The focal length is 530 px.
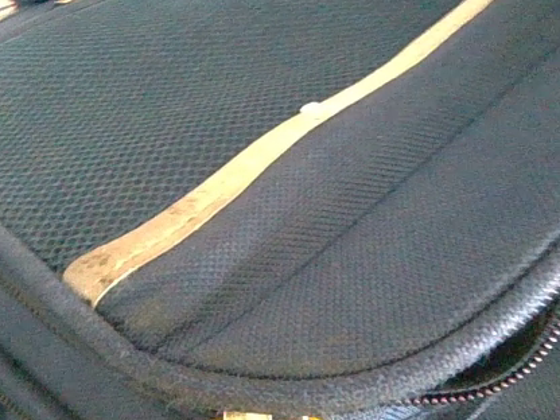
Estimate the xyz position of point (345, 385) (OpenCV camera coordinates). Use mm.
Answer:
(9, 25, 73)

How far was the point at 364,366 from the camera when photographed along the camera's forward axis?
0.075 m

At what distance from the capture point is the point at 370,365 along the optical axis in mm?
75

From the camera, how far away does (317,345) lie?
7.9cm

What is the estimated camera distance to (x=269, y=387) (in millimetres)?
73

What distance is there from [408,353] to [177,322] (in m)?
0.036

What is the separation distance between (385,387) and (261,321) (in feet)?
0.071

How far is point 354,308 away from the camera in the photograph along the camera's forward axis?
84 mm

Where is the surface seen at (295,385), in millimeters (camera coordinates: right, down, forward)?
(2, 25, 73)

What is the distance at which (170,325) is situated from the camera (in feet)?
0.269

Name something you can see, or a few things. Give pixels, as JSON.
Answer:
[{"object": "backpack", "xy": [288, 129]}]

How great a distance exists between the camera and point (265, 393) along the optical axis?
0.072 meters

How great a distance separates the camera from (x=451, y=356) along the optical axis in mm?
76
